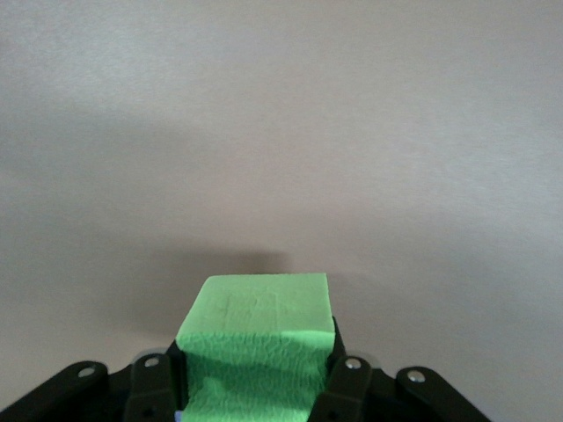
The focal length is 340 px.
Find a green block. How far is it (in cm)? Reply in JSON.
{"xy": [255, 336], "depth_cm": 12.3}
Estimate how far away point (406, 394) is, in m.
0.101
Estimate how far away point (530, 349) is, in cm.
23.1
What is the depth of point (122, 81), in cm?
19.7
